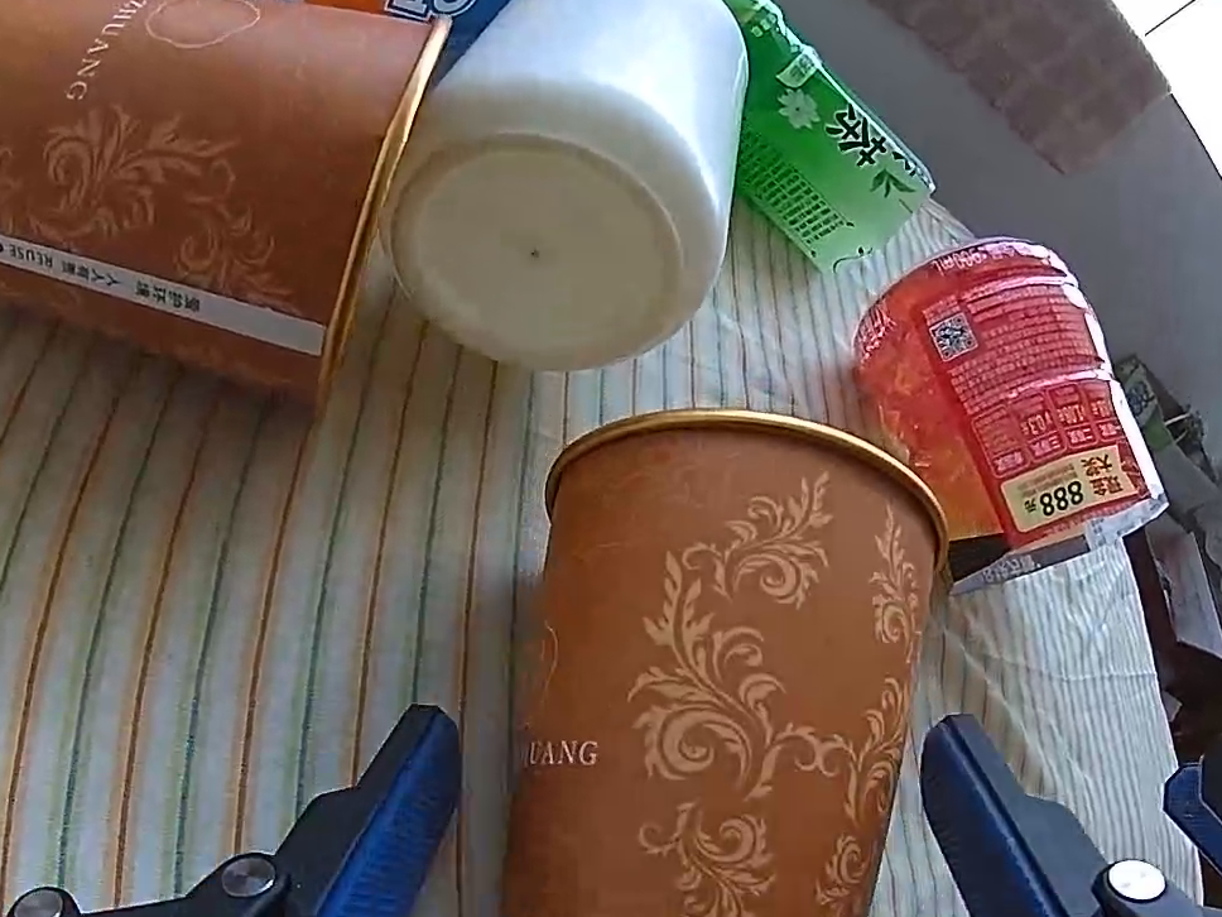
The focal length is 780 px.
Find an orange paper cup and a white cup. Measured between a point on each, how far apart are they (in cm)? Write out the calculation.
Orange paper cup: at (731, 721), depth ≈ 9.4 cm
White cup: at (567, 166), depth ≈ 12.1 cm
Difference in the image plane ≈ 8.9 cm
Depth difference = 12.1 − 9.4 = 2.7 cm
Straight-line distance = √(difference in the image plane² + depth difference²) = √(8.9² + 2.7²) = 9.3 cm
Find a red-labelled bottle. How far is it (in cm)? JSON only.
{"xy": [996, 393], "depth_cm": 20.8}
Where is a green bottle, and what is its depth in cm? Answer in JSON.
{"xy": [813, 128], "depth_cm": 24.0}
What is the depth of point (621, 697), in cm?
9.9
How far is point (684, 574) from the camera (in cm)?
10.1
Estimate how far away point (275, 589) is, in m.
0.117
